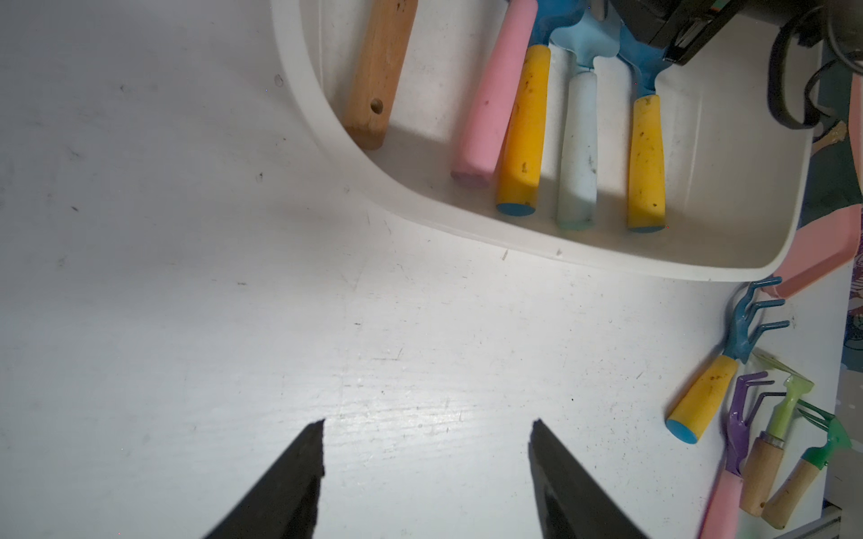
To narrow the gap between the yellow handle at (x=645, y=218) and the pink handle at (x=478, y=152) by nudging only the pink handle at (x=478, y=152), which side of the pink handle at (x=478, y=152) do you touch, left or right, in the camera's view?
left
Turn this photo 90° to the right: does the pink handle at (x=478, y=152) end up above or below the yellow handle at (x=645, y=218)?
above
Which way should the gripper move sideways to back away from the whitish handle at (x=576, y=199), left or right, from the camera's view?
left
